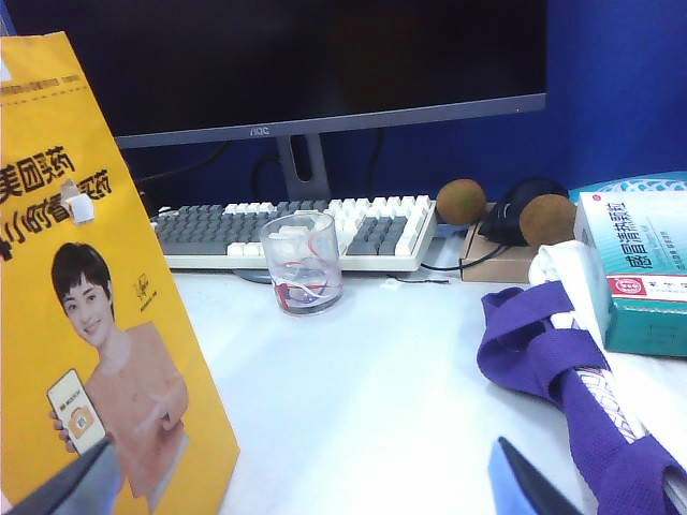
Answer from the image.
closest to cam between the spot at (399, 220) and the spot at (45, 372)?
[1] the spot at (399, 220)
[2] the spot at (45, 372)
2

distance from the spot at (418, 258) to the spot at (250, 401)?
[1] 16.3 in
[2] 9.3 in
2

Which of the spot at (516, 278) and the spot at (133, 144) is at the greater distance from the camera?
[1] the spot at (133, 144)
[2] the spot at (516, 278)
1

